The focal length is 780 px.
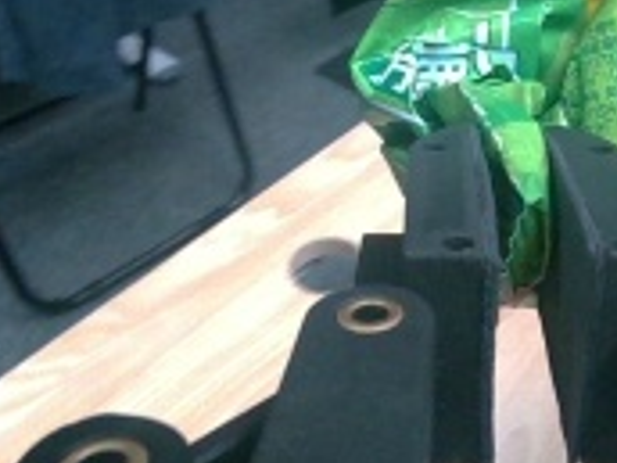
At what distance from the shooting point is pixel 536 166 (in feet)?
0.33

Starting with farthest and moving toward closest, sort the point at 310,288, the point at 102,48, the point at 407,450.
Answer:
the point at 102,48 → the point at 310,288 → the point at 407,450

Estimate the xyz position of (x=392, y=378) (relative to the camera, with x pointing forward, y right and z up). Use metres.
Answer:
(0.066, 0.007, -0.012)

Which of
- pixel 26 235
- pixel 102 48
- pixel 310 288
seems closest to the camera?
pixel 310 288

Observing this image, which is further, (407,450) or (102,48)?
(102,48)

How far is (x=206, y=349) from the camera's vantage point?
1.586 feet

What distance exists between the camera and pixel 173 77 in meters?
1.87

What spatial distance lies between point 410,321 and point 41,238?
1538mm

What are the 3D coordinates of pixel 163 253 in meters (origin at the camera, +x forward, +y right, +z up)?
(1.461, -0.251, -0.035)

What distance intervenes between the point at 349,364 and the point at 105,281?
1.39m

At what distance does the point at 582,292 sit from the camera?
8.0 cm

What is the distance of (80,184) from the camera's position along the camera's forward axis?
163.2cm

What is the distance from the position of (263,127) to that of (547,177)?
1.64 m

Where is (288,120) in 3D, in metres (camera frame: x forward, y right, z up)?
(1.734, -0.038, 0.246)

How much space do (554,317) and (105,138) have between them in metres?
1.72

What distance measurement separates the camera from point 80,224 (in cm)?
154.7

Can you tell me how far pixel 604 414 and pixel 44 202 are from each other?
1612 millimetres

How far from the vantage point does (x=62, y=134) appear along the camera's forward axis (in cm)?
175.4

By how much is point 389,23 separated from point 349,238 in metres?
0.40

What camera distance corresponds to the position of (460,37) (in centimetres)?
12.6

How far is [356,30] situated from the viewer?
1976 mm

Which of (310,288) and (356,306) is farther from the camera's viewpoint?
(310,288)

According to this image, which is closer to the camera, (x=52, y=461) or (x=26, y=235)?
(x=52, y=461)
